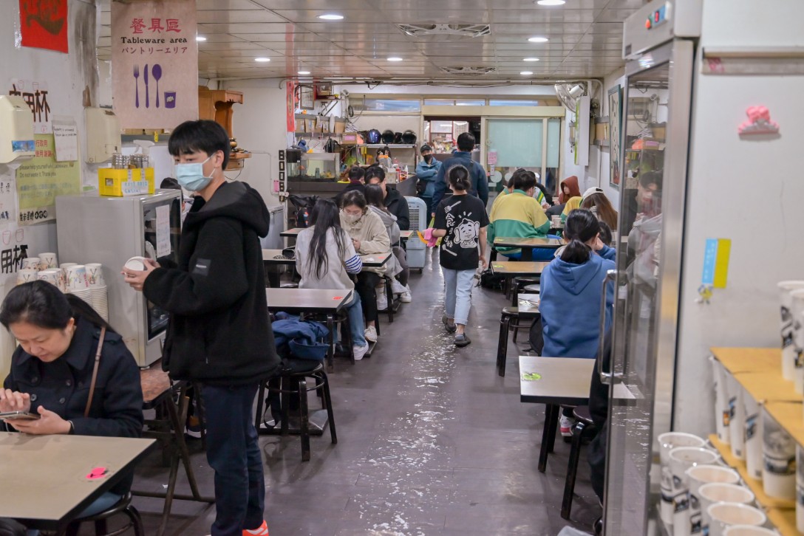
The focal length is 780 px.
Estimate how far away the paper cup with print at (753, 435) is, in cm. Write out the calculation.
Opposite edges: (751, 395), (755, 479)
Physical size: about 18.0 cm
Size in pixels = sqrt((755 - 751)^2 + (479 - 395)^2) = 84 px
Depth = focal length * physical size / size in pixels = 780 * 18.0 / 84 = 167.1 cm
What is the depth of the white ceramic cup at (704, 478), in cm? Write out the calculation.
Opposite edges: (701, 464), (701, 535)
Physical size: about 16.0 cm
Size in pixels = 535 - 464 = 71 px
Depth = focal length * physical size / size in pixels = 780 * 16.0 / 71 = 175.8 cm
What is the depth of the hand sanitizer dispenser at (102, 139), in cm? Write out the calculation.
Opposite edges: (102, 107), (103, 163)
Physical size: about 29.2 cm
Size in pixels = sqrt((103 - 102)^2 + (163 - 107)^2) = 56 px
Depth = focal length * physical size / size in pixels = 780 * 29.2 / 56 = 406.7 cm
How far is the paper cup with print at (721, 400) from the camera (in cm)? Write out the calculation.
Opposite edges: (718, 361), (725, 444)
Physical size: about 20.0 cm
Size in pixels = sqrt((725 - 718)^2 + (444 - 361)^2) = 83 px
Depth = focal length * physical size / size in pixels = 780 * 20.0 / 83 = 188.0 cm
